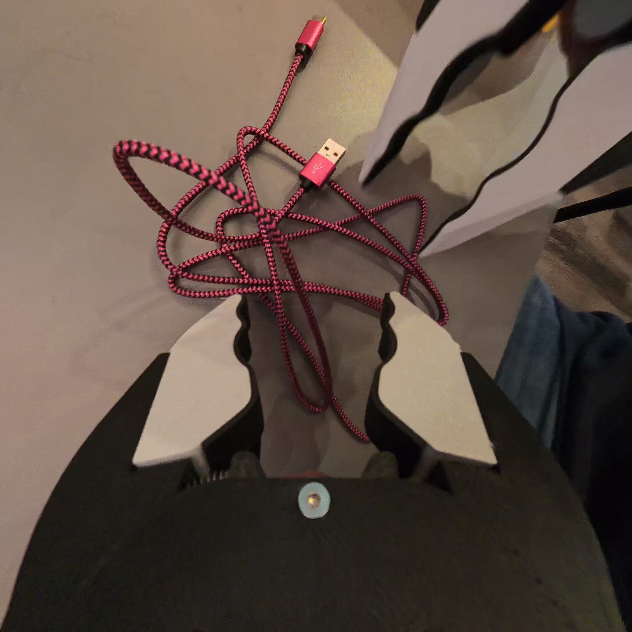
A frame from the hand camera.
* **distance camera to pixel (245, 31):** 15 cm
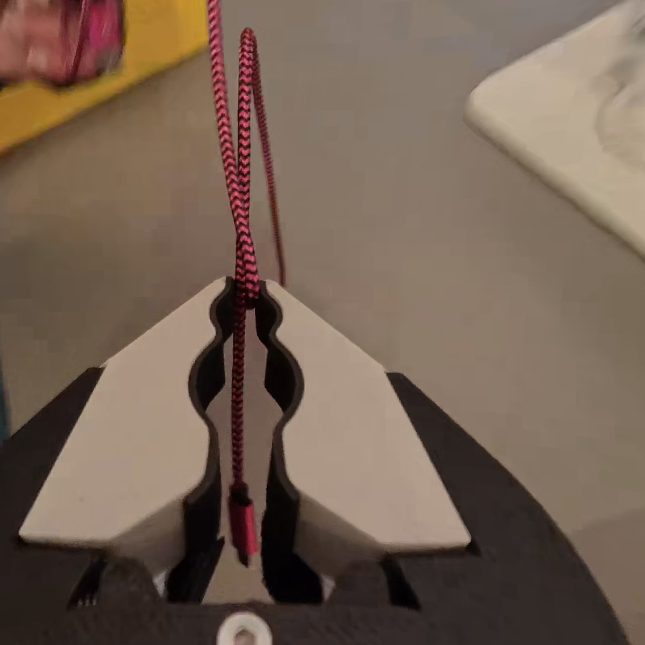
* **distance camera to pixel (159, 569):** 7 cm
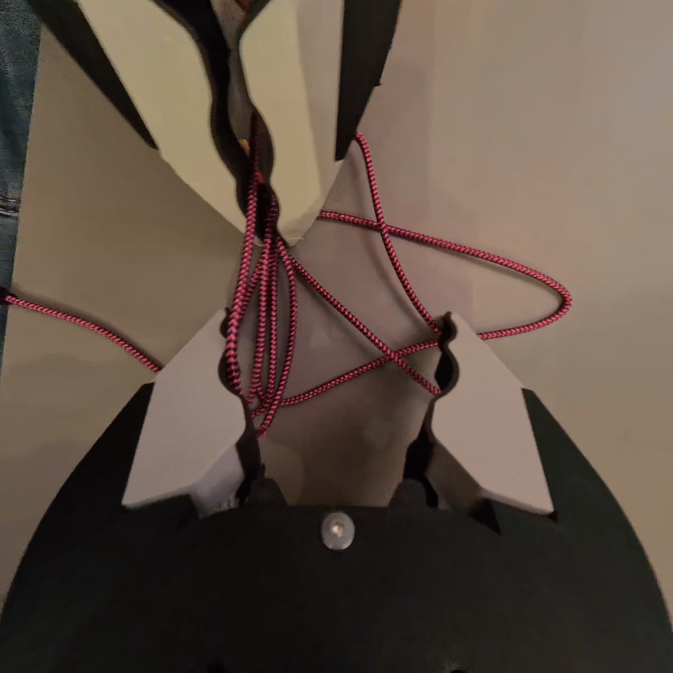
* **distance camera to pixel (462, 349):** 10 cm
